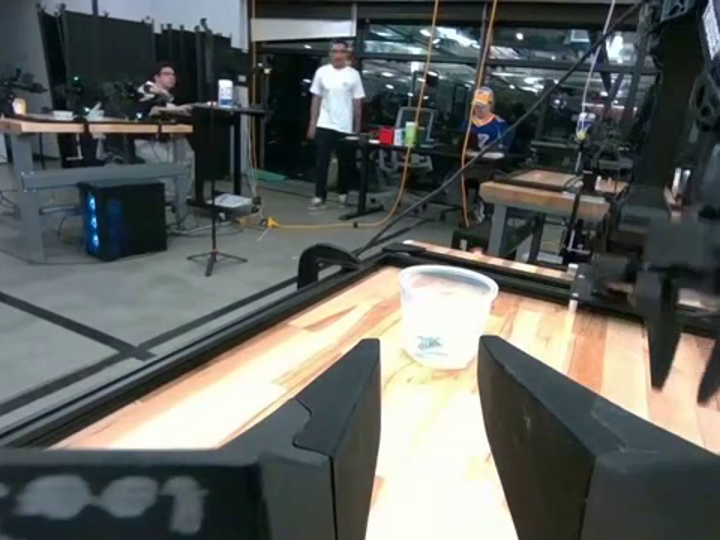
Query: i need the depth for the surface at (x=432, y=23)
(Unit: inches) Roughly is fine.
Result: 175 in
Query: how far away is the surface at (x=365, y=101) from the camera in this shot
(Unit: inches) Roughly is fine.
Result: 176 in
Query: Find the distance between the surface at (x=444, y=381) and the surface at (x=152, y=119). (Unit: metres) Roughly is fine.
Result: 3.27 m
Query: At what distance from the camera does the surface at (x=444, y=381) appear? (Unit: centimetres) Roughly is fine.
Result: 48 cm
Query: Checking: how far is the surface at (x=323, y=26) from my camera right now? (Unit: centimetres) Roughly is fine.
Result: 486 cm
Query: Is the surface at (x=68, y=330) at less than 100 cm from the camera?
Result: no
